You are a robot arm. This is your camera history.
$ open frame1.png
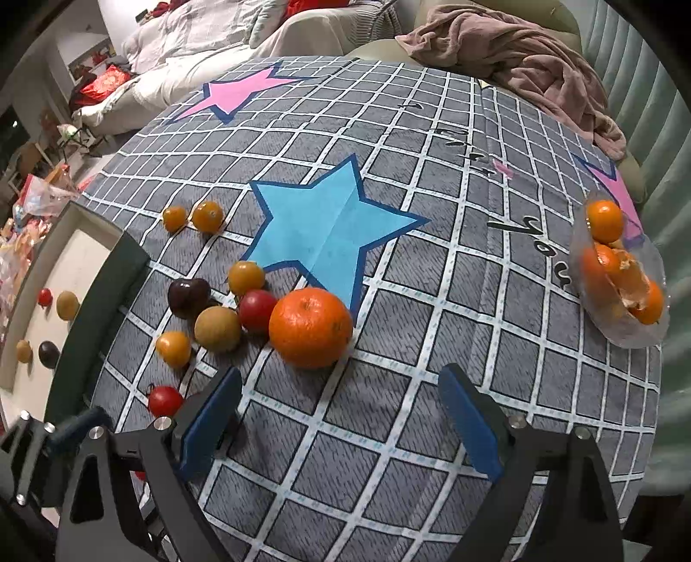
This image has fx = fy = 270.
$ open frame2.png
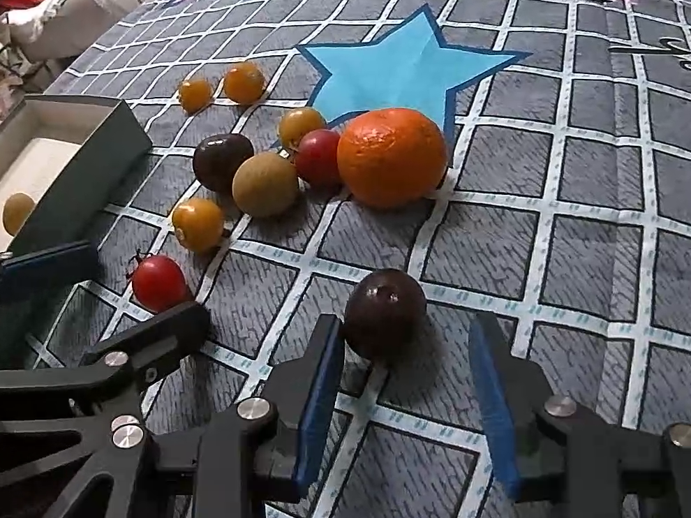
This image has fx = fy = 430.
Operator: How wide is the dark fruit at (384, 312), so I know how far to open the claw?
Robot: Probably around 2.2 centimeters.
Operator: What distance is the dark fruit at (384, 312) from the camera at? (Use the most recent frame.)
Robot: 11.7 centimeters, roughly.
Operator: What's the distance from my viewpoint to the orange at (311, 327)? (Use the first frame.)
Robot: Around 11.3 centimeters.
